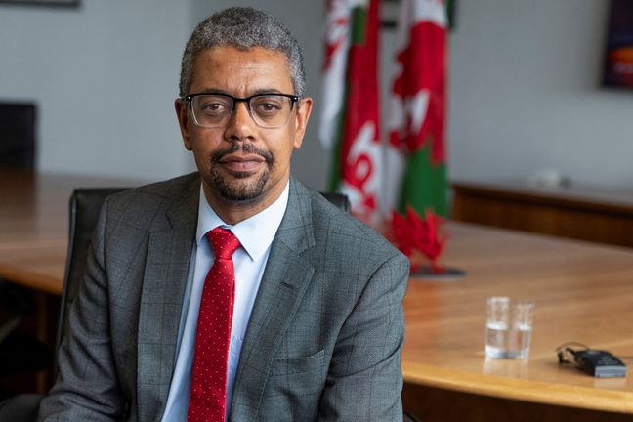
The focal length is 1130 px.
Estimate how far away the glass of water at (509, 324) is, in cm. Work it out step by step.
Edges: (508, 297), (508, 359)
True size ≈ 11.4 cm
Size in pixels = 359 - 297 = 62 px
Distance = focal length * true size / size in pixels = 1130 * 11.4 / 62 = 207.8 cm
